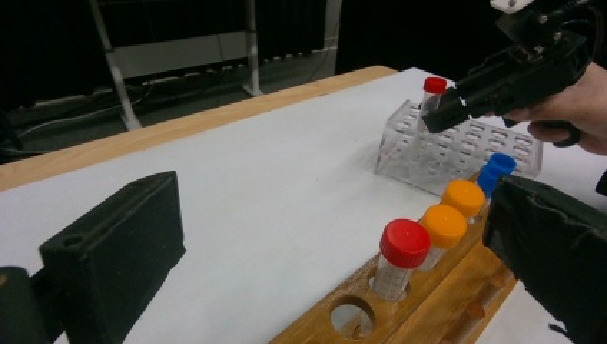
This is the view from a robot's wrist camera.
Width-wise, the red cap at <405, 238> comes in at 20 mm.
